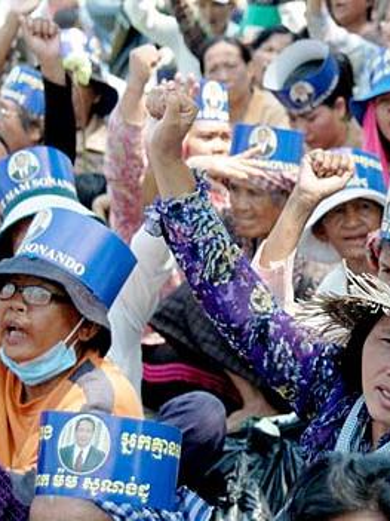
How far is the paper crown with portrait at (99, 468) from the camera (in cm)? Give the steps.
Edges: (37, 454), (179, 468)
Physical size ≈ 28.5 cm
Size in the image = √((179 − 37)² + (468 − 454)²) = 143 px
Focal length ≈ 1900 px
Distance from the camera = focal length × physical size ÷ size in the image = 1900 × 28.5 ÷ 143 = 378.7 cm
